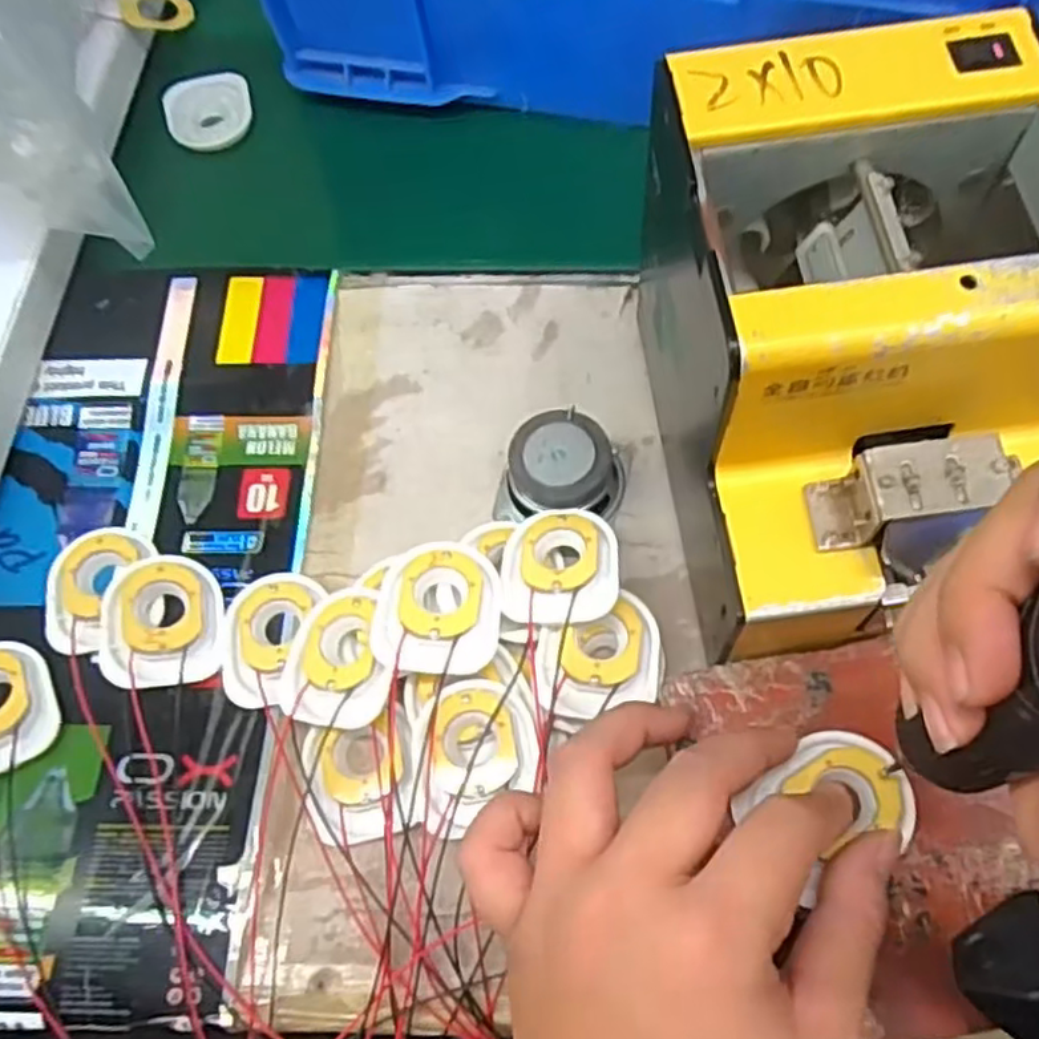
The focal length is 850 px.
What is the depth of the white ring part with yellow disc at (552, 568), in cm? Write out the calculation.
Opposite edges: (500, 568), (619, 568)
Real size ≈ 5.0 cm
Apparent size = 619 − 500 = 119 px
Depth = focal length × real size ÷ apparent size = 850 × 5.0 ÷ 119 = 35.7 cm
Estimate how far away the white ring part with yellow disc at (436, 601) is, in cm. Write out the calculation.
Opposite edges: (435, 542), (435, 676)
Real size ≈ 5.4 cm
Apparent size = 676 − 542 = 134 px
Depth = focal length × real size ÷ apparent size = 850 × 5.4 ÷ 134 = 34.3 cm
